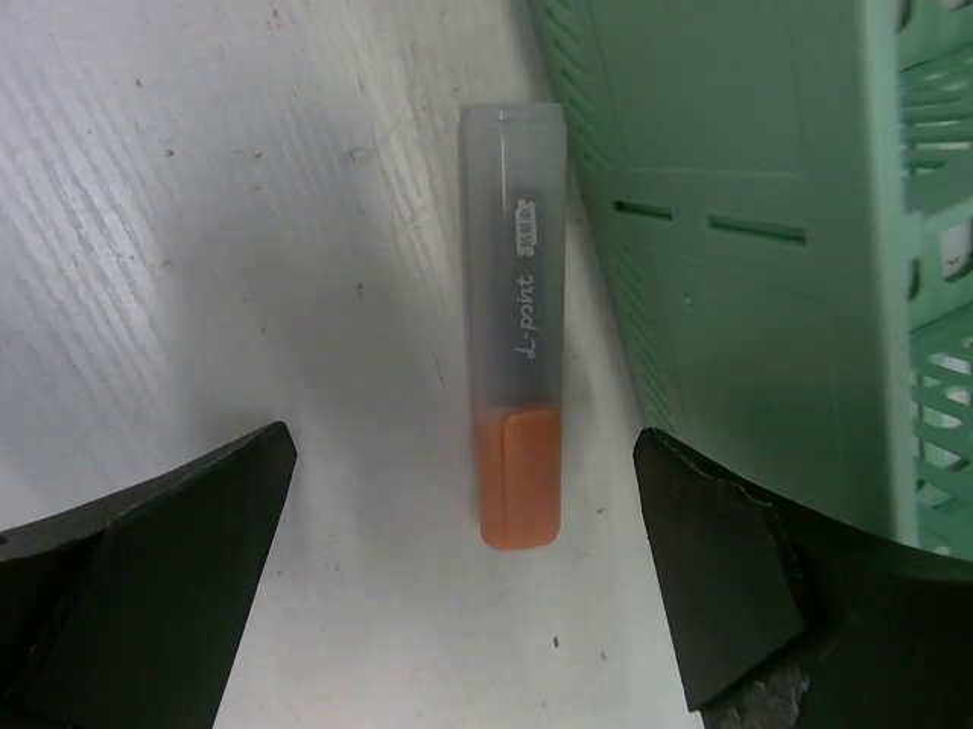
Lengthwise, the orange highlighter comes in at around 11 centimetres.
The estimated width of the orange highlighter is 2 centimetres.
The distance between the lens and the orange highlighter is 14 centimetres.
